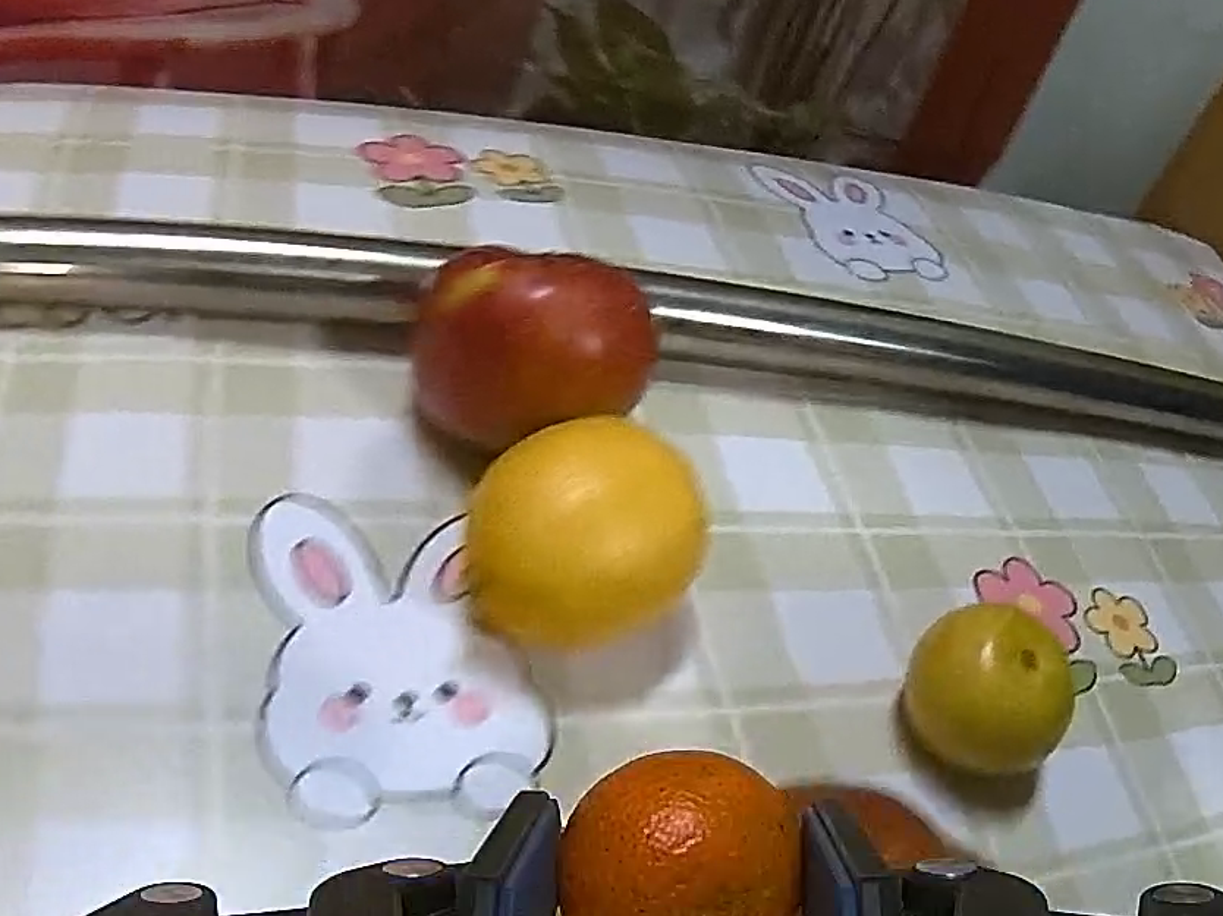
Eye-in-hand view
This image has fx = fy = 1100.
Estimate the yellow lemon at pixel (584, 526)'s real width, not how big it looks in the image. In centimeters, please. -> 5.8 centimeters
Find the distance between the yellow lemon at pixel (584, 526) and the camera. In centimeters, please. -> 25.0 centimeters
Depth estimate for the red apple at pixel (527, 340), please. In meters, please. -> 0.275 meters
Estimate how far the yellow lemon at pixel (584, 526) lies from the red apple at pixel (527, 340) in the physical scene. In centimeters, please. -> 5.7 centimeters
